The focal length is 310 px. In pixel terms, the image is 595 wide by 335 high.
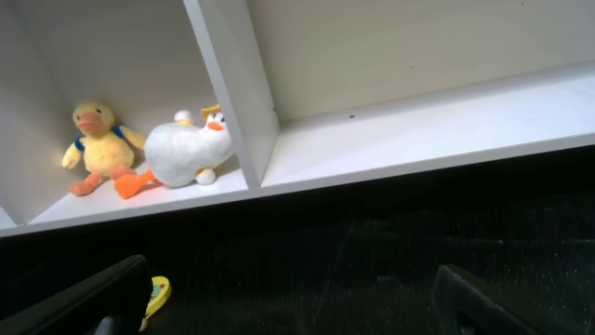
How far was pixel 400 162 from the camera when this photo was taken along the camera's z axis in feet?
0.984

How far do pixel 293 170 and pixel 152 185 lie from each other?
0.608 feet

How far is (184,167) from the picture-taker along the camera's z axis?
13.68 inches

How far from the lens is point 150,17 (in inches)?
16.05

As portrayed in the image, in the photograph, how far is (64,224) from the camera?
37.1 cm

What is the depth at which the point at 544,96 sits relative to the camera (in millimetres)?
359

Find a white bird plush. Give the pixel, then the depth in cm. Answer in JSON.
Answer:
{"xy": [186, 153], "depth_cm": 34.1}

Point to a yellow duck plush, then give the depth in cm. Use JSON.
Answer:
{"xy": [98, 144], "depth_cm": 43.0}

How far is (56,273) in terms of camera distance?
16.64 inches

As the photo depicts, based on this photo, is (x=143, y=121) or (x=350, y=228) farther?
(x=143, y=121)

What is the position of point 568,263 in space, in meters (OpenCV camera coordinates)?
(0.235, 0.081, 0.261)

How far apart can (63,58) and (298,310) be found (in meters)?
0.475

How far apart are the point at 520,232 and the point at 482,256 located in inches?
2.06

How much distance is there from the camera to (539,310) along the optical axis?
0.232m

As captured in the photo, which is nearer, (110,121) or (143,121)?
(110,121)

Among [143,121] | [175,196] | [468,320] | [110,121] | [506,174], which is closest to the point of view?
[468,320]

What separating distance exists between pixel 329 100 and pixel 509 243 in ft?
0.987

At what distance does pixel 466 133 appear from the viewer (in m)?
0.322

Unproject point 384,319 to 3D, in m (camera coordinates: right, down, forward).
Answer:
(0.074, 0.125, 0.255)
